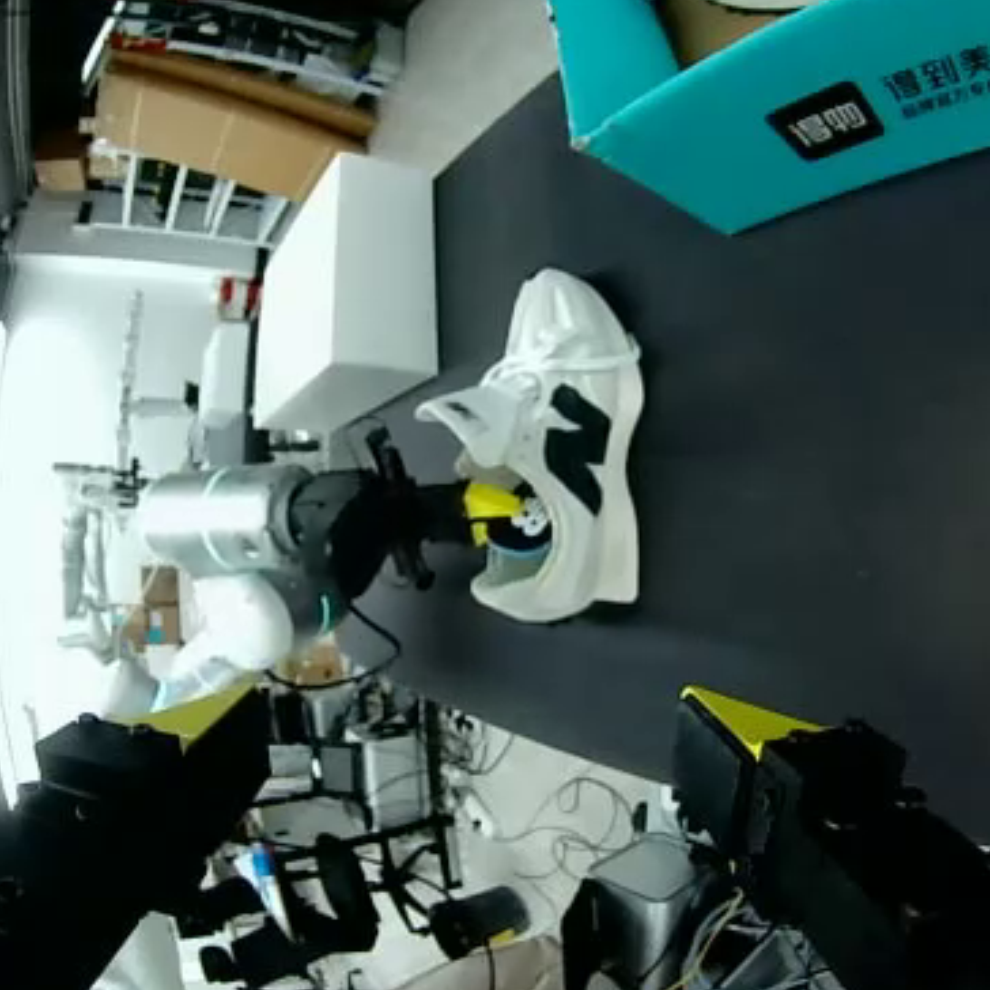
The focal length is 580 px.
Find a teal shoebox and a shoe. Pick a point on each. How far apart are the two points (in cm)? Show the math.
Teal shoebox: at (752, 140), depth ≈ 24.6 cm
Shoe: at (553, 417), depth ≈ 41.7 cm
Difference in the image plane ≈ 16.7 cm
Depth difference = 41.7 - 24.6 = 17.1 cm
Distance = √(difference in the image plane² + depth difference²) = √(16.7² + 17.1²) = 23.9 cm
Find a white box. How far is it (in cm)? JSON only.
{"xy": [346, 308], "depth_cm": 62.5}
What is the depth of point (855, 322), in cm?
28.7
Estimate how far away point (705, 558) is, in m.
0.386
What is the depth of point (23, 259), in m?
3.523
